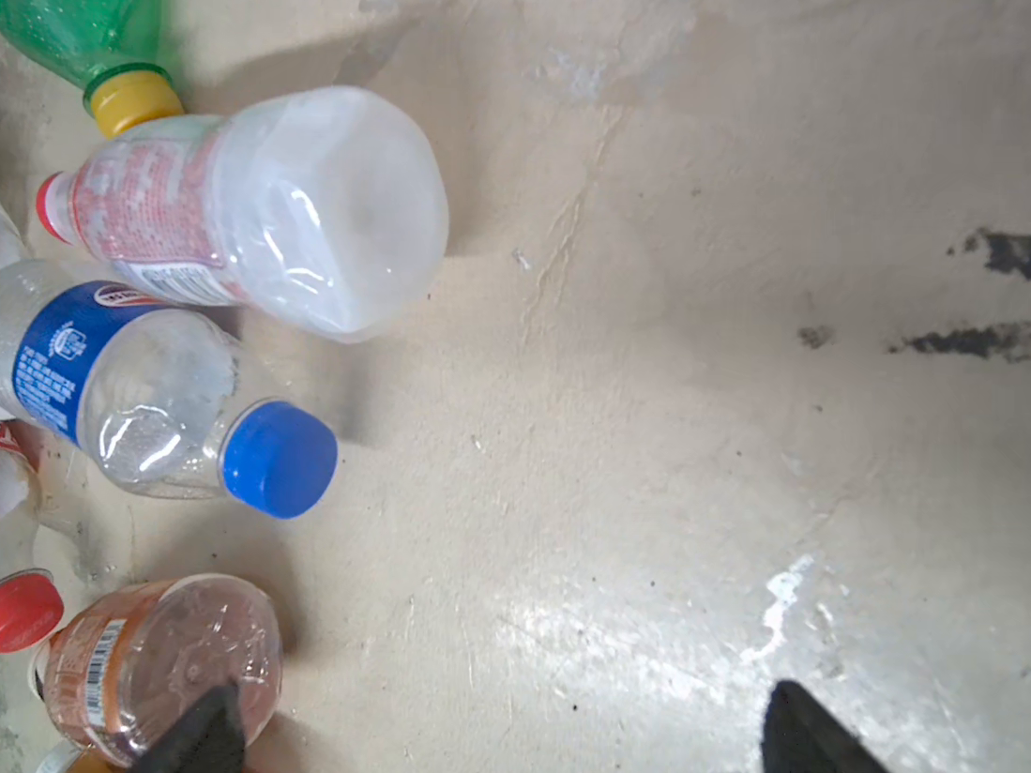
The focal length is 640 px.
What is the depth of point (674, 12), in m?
0.154
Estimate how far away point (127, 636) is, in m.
0.199
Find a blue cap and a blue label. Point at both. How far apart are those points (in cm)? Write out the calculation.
Blue cap: at (282, 445), depth ≈ 18.4 cm
Blue label: at (95, 309), depth ≈ 20.8 cm
Offset across the image ≈ 8.0 cm
Depth offset = 20.8 - 18.4 = 2.4 cm
Total distance = sqrt(offset across the image^2 + depth offset^2) = sqrt(8.0^2 + 2.4^2) = 8.4 cm
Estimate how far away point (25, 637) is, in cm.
28.2
